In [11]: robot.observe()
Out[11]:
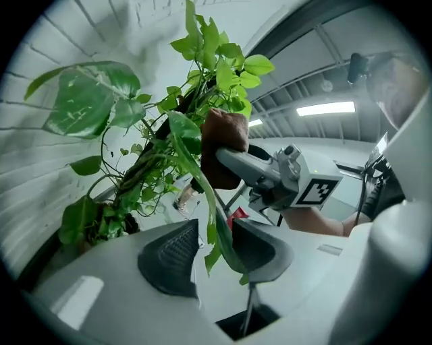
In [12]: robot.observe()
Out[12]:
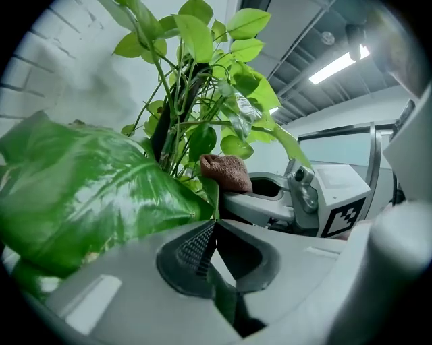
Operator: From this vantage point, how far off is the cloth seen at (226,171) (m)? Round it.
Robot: Approximately 0.1 metres.
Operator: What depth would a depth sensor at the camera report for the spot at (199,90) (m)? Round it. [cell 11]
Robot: Approximately 0.4 metres.
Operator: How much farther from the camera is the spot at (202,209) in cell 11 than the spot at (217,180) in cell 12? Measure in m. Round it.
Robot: 2.3 metres.
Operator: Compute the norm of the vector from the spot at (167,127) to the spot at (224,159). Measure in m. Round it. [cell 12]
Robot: Approximately 0.2 metres.
